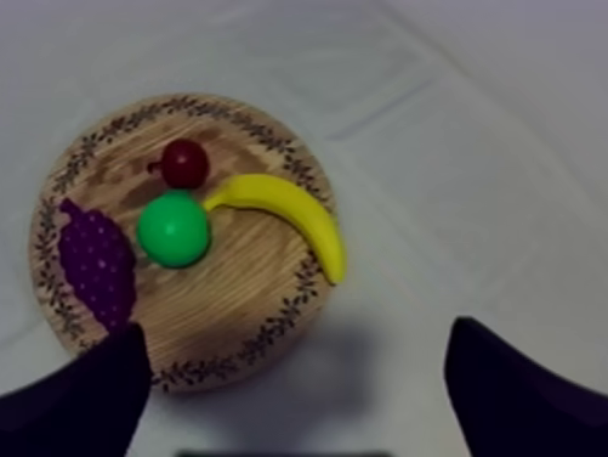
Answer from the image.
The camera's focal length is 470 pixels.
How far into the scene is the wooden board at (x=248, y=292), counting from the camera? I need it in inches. 16.8 inches
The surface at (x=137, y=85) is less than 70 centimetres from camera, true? Yep
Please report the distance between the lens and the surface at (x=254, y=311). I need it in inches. 16.4 inches
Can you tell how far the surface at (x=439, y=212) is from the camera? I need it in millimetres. 484 millimetres
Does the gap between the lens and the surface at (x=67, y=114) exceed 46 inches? Nope
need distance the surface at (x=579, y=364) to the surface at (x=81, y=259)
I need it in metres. 0.514 metres
